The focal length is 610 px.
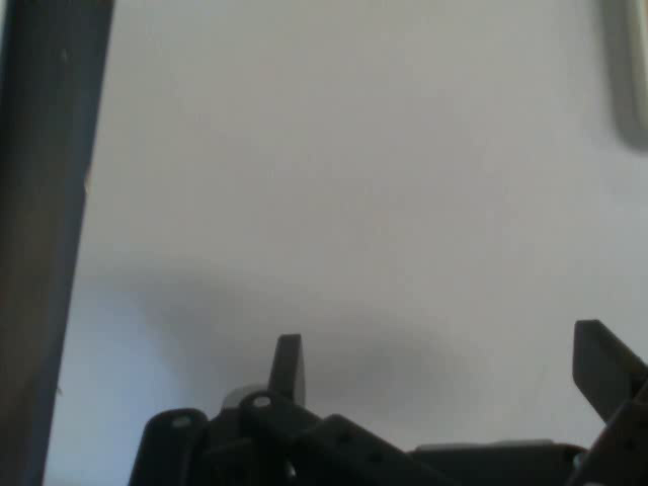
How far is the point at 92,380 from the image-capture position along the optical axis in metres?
0.274

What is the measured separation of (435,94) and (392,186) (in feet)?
0.153

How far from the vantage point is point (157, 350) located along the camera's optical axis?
0.274 metres

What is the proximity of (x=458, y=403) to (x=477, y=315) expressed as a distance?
41mm

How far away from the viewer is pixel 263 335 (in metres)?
0.275

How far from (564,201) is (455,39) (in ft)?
0.295

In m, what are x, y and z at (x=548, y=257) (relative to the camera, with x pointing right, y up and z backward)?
(0.103, -0.007, -0.285)

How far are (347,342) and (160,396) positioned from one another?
0.087 m

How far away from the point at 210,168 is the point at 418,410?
0.475ft

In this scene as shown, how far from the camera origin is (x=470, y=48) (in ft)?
0.924

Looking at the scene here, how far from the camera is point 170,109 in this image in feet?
0.891

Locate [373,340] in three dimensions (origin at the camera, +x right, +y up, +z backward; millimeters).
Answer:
(22, -45, -279)

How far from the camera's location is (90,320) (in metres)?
0.273

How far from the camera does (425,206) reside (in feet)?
0.920

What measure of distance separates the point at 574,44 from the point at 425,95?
7.2 centimetres

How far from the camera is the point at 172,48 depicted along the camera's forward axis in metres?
0.271

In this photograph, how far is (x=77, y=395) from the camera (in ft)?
0.899

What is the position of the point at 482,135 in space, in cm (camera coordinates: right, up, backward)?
(7.3, 4.9, -28.3)
